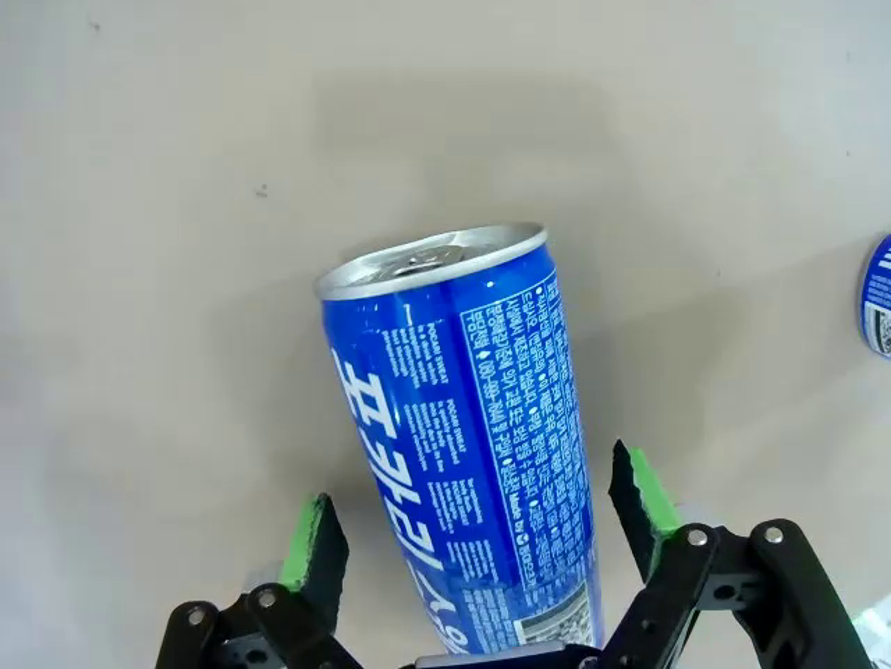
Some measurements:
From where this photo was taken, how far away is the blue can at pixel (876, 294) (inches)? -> about 5 inches
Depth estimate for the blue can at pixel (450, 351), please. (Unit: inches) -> about 3 inches
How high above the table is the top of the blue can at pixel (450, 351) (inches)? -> about 2 inches
